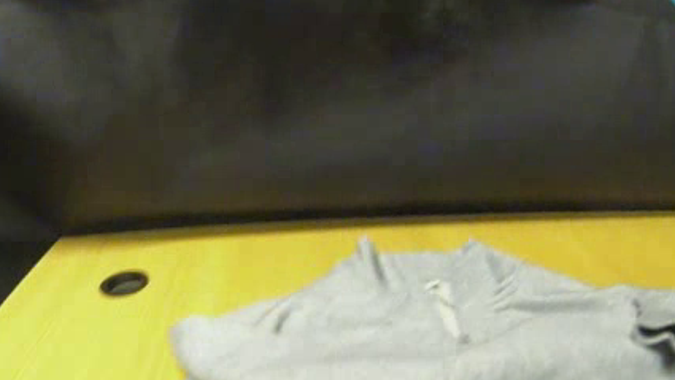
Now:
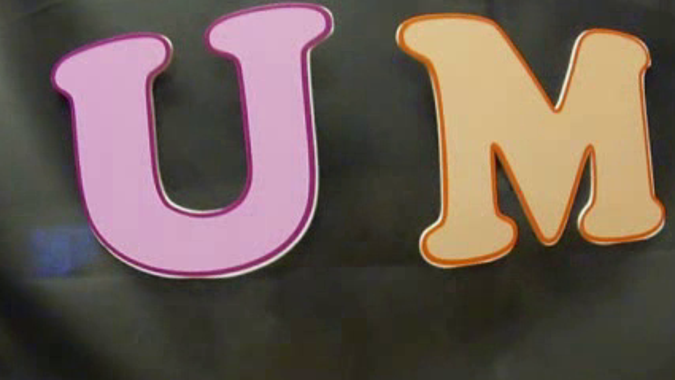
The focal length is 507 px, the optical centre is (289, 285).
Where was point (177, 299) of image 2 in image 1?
[75, 19]
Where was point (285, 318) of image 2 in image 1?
[191, 29]
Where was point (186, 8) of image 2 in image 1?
out of view
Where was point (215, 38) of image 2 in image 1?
out of view
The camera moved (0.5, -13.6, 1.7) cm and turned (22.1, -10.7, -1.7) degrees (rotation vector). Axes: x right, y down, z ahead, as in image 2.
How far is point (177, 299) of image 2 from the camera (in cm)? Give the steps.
Same point in image 1: (75, 19)
Lens distortion: too large to triangulate
Depth ≈ 50.0 cm
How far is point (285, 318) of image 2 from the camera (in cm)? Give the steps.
Same point in image 1: (191, 29)
Lens distortion: too large to triangulate
Depth ≈ 50.0 cm
